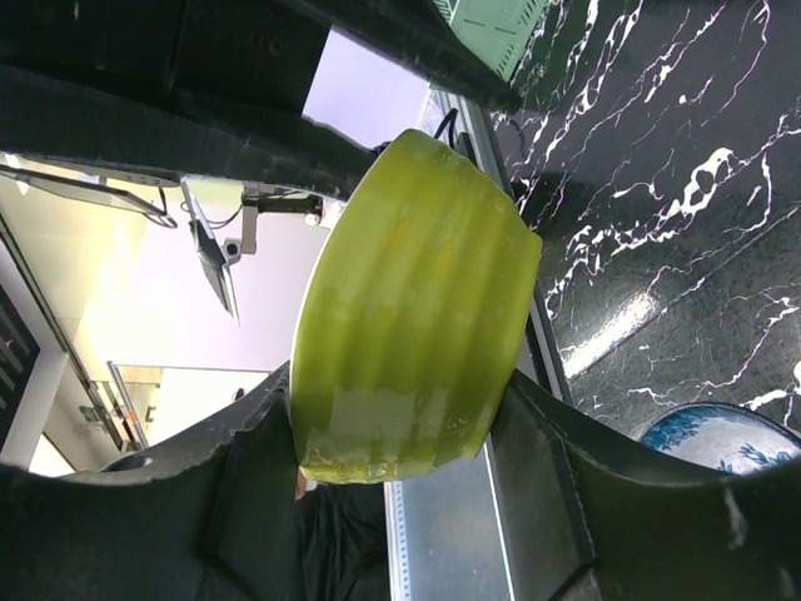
The lime-green bowl located at <409, 328> — how wide is it in reality? Round it. Write numbers in words.
Five centimetres.
Tell me the actual length of the lime-green bowl located at <409, 328>. Round it. Write numbers in words.
Nine centimetres.
At what distance from the camera does the blue-and-white bowl located at <724, 437> appear? Round it. Write numbers in words.
Twenty-three centimetres.
Tell me the distance from the viewpoint to the lime-green bowl located at <409, 328>. Round it. Write numbers in words.
Eleven centimetres.
